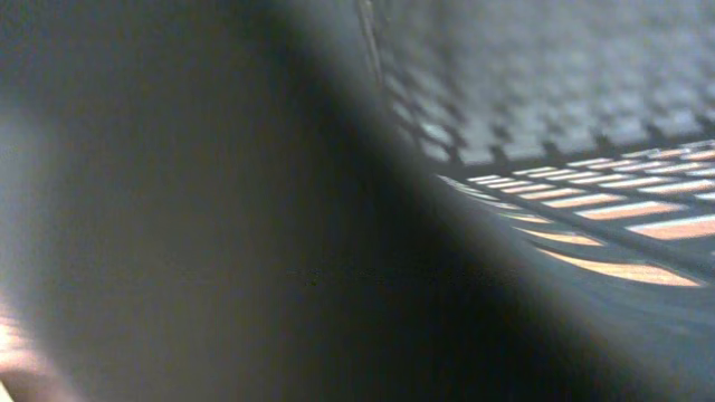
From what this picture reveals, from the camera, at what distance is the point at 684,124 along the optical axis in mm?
256
